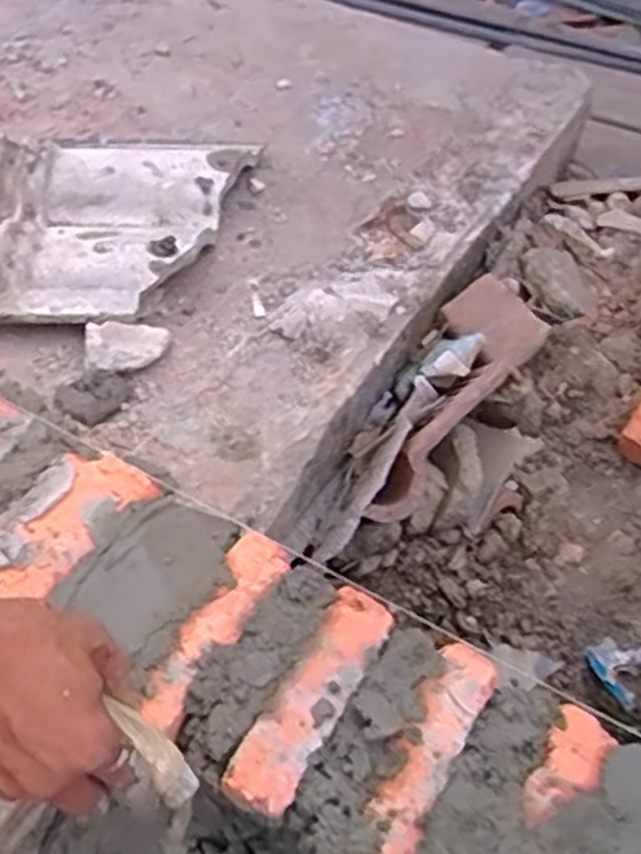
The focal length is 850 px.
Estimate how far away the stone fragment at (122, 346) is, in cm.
75.8
